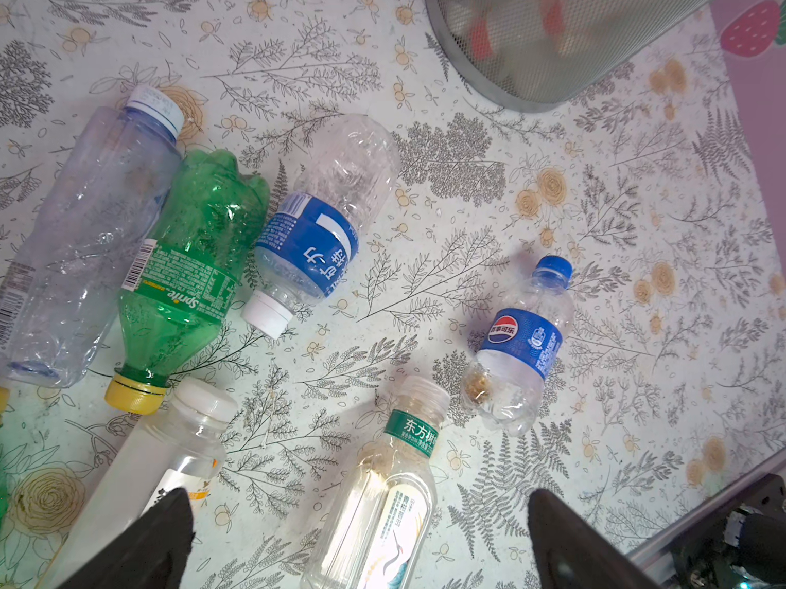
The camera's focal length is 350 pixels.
**Is the blue-capped Pepsi bottle located at (519, 344) farther from the right or left edge of the photo?**
left

**If a reach ended at the green Sprite bottle located at (188, 264) instead of the blue-capped Pepsi bottle located at (519, 344), which way must the arm go to fix it, right or left?**
right

**Without any mirroring error, which side of the gripper does the green Sprite bottle located at (188, 264) show up on in the camera image, right or left?**
left

